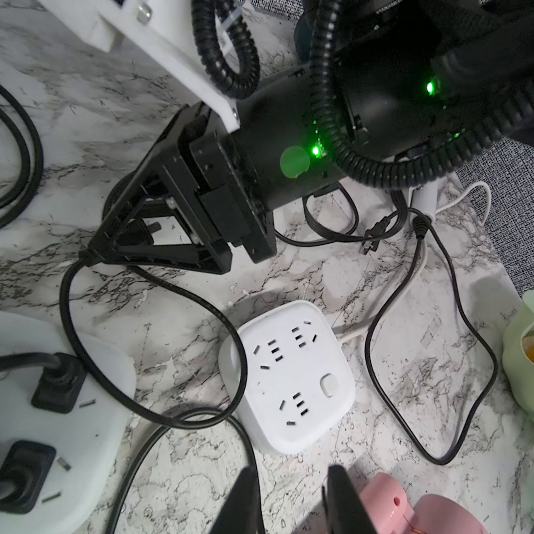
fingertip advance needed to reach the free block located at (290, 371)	13.1 cm
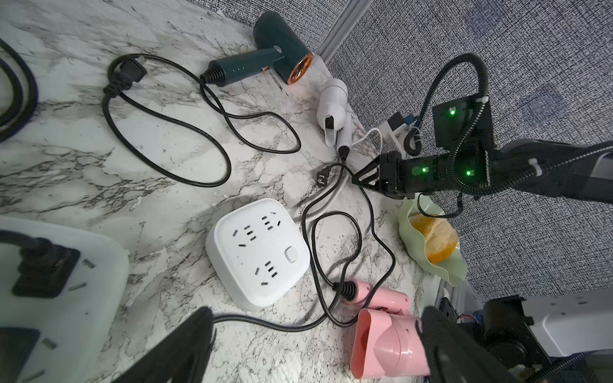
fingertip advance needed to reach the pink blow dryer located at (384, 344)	8.6 cm
